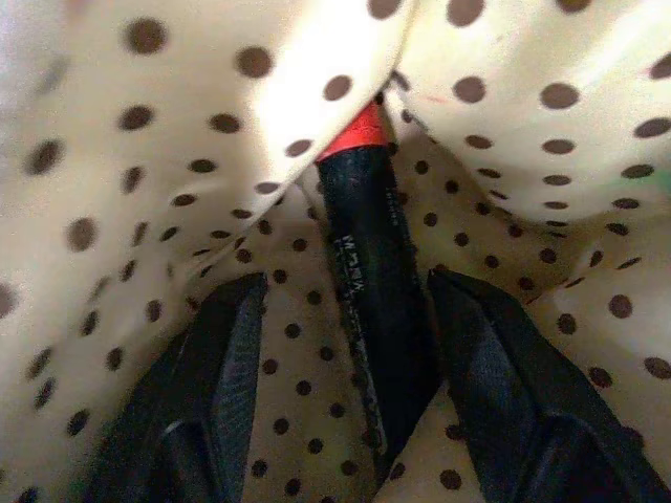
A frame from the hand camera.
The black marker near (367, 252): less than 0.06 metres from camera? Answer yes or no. no
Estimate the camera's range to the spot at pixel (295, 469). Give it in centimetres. 10.0 centimetres
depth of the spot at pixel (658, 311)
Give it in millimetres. 73 millimetres
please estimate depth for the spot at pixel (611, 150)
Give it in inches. 2.8 inches
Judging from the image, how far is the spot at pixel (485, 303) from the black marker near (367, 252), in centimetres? 2.9 centimetres
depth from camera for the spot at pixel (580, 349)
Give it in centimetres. 7.7 centimetres
